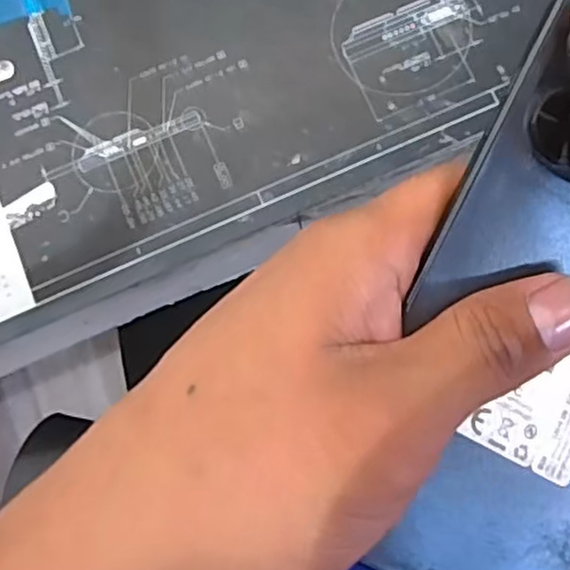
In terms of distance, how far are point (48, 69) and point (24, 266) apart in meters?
0.102

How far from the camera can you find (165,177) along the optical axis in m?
0.342

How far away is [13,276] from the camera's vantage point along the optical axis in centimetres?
34.7

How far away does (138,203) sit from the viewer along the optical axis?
0.342 meters

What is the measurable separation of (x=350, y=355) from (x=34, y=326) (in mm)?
238

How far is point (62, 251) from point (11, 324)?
4.1 centimetres

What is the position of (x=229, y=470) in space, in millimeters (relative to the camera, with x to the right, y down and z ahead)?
(-10, 36, 143)

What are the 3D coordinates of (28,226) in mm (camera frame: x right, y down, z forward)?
(-126, -32, 346)

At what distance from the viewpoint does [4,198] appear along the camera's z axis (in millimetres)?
349

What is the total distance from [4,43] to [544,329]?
31.3cm

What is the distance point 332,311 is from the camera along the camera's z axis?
15.2 centimetres

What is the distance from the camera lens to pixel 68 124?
0.348 m

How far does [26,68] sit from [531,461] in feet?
1.002

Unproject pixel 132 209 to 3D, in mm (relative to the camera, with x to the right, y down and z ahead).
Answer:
(-75, -40, 342)

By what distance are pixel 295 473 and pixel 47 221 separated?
247 millimetres

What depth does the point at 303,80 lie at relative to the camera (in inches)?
13.39

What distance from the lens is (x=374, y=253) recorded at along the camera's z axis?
0.525ft

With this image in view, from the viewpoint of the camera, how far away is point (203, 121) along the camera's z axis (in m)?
0.343
